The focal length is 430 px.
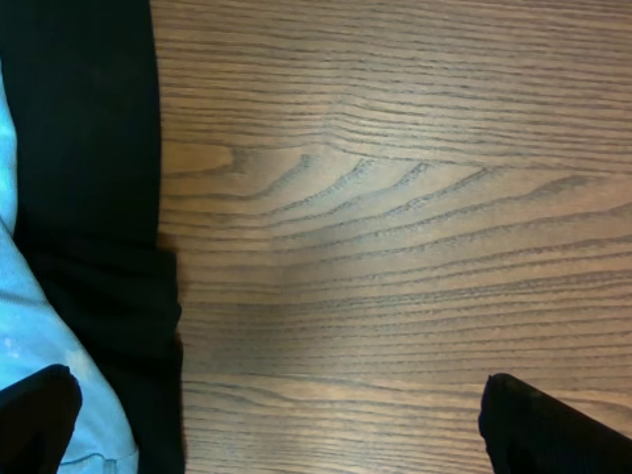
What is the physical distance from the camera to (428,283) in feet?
0.775

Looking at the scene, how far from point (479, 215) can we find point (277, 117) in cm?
11.9

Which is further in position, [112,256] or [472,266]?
[472,266]

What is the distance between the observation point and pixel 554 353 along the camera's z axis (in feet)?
0.811

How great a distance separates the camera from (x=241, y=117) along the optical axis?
0.218 meters

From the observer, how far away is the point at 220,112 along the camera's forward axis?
0.709ft

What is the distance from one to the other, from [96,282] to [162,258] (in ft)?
0.111

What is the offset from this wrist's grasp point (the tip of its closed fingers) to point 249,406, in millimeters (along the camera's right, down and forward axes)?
(-28, 60, 140)

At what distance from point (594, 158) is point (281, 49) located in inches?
6.85

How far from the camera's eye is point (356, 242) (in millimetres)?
230

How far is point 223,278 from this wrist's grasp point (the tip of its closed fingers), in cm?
13.8

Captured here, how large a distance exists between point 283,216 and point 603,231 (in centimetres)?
17.2

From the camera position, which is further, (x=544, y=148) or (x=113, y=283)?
(x=544, y=148)

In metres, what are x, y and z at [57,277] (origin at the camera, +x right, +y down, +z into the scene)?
(-0.127, 0.020, 0.199)

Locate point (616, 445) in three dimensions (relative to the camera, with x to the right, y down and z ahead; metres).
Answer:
(0.044, 0.030, 0.066)

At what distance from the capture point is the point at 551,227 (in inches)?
9.40

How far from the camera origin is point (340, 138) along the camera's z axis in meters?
0.223

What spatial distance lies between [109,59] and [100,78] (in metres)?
0.010

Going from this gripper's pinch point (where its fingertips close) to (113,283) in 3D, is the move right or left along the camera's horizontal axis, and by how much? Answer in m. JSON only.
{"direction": "left", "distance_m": 0.093}

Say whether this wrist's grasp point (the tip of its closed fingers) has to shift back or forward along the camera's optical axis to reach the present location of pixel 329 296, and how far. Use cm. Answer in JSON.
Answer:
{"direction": "forward", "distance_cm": 13.7}

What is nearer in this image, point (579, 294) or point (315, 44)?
point (315, 44)

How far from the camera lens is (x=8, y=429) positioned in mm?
68

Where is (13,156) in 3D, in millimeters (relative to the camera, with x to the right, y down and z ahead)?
(-149, -40, 198)

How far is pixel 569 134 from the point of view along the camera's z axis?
0.234 m
